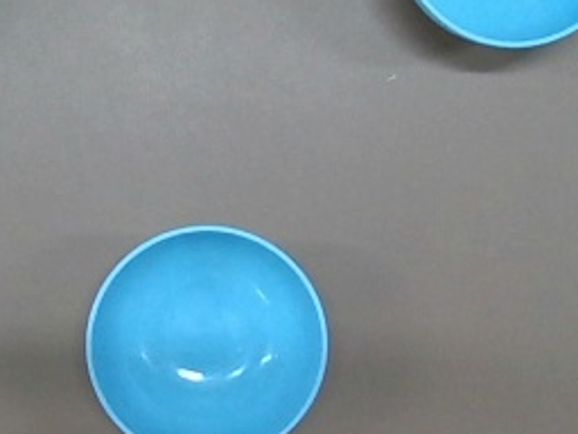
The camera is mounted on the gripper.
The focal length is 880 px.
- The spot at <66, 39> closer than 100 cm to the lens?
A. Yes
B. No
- A
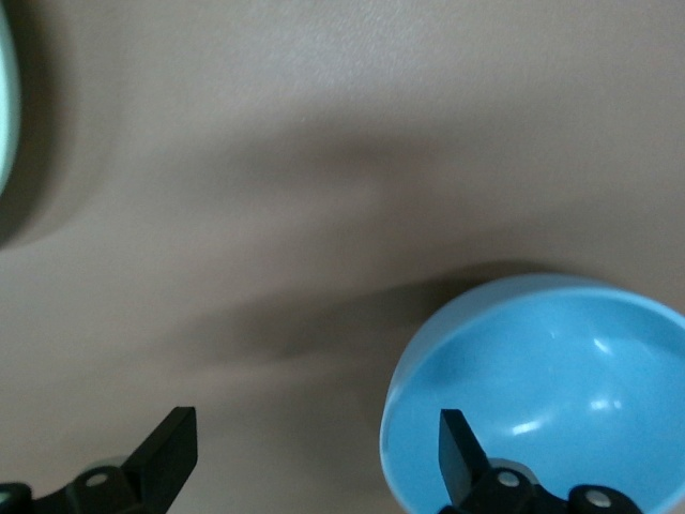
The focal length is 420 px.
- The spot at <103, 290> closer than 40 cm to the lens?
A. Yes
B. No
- A
